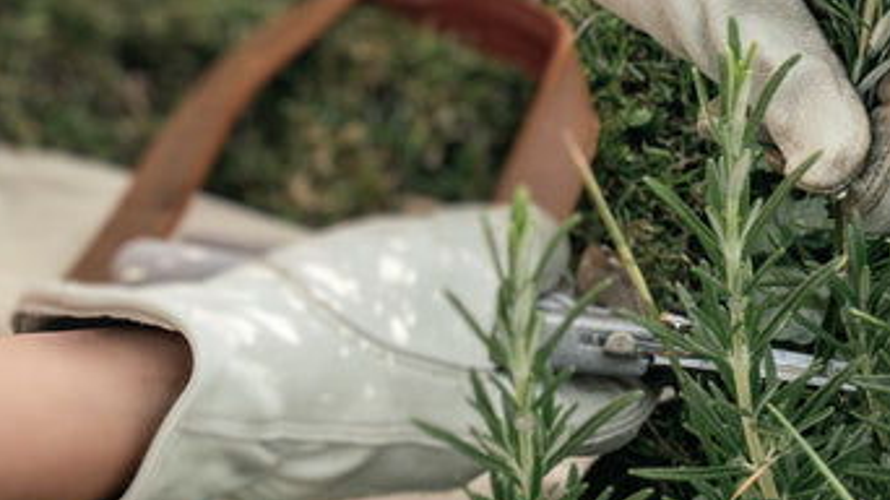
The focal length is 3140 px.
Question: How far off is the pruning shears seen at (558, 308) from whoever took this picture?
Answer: Around 33.2 inches.

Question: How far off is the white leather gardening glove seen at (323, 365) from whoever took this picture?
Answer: Around 32.7 inches.

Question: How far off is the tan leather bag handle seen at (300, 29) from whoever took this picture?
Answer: Around 43.9 inches.

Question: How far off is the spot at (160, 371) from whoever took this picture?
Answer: Around 31.5 inches.

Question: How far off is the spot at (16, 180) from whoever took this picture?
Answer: Around 43.8 inches.

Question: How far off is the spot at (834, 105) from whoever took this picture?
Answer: Around 31.3 inches.

